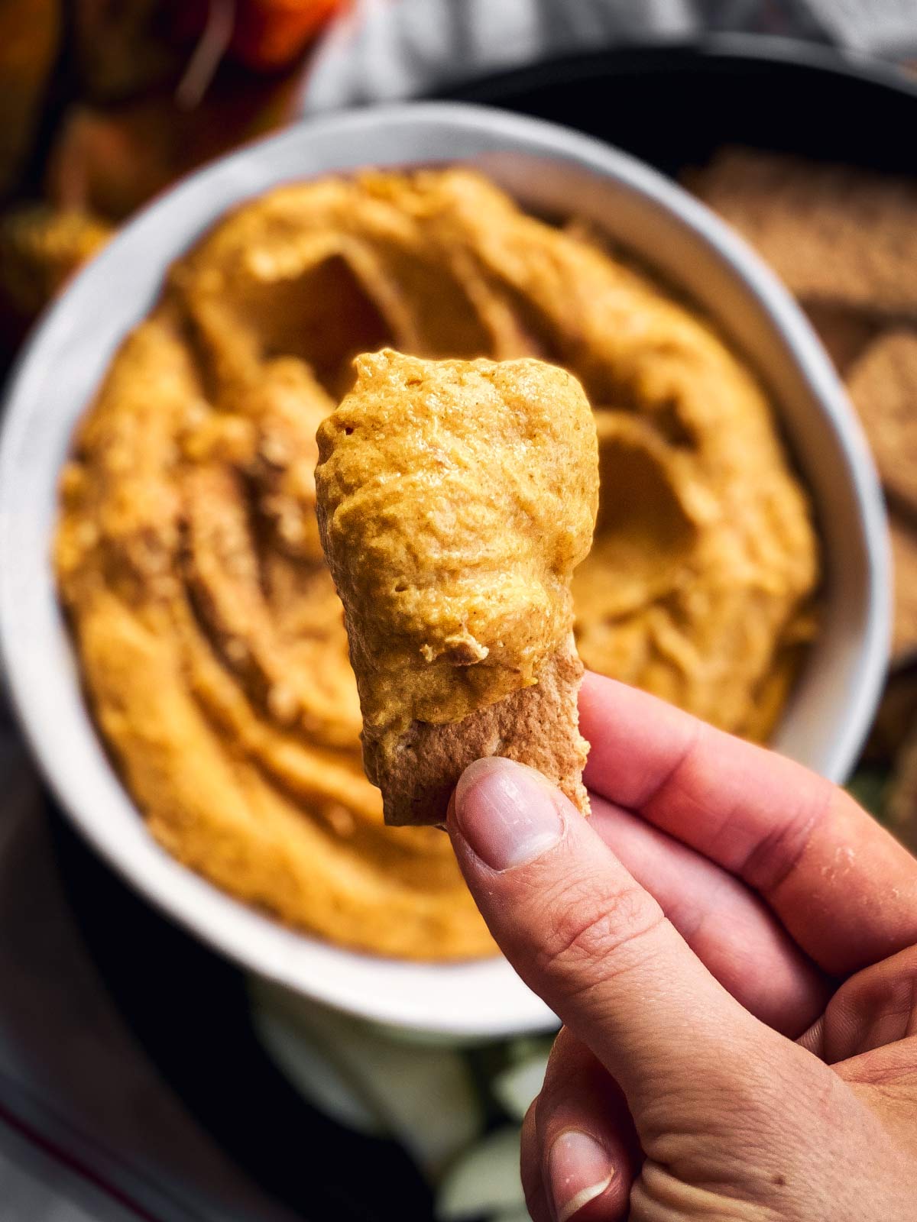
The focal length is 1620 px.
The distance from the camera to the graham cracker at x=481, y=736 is 23.7 centimeters.
